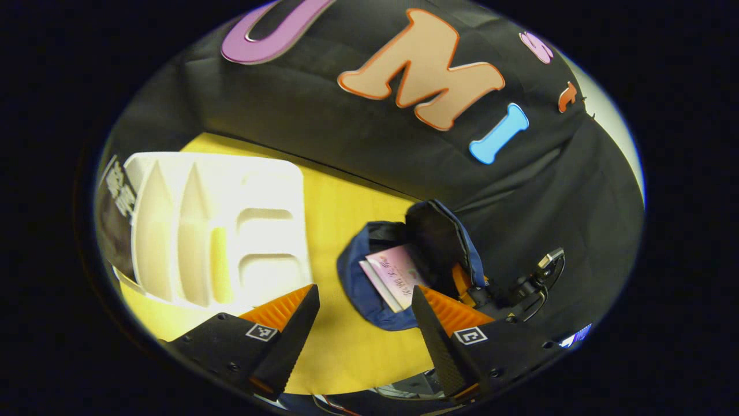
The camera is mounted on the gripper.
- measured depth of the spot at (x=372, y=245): 42.6 cm
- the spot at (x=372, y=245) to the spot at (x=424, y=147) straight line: 35.2 cm
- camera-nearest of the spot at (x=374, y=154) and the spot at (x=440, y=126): the spot at (x=440, y=126)
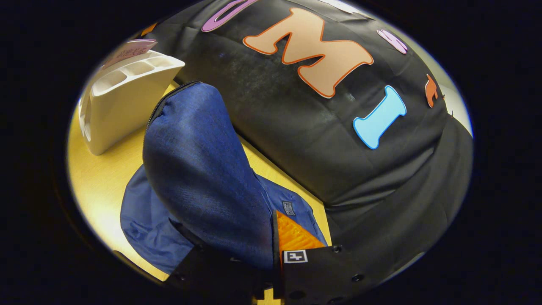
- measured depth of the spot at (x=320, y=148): 47.9 cm
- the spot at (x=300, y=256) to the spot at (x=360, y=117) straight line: 50.7 cm
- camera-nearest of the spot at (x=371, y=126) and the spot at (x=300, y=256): the spot at (x=300, y=256)
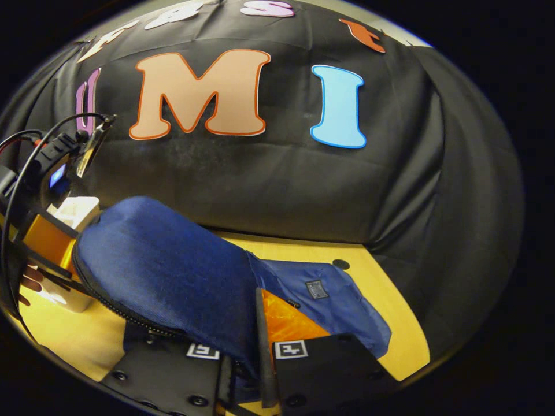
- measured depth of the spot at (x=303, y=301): 29.1 cm
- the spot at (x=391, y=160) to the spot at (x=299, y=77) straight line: 39.4 cm
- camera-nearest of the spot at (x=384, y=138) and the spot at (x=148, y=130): the spot at (x=148, y=130)
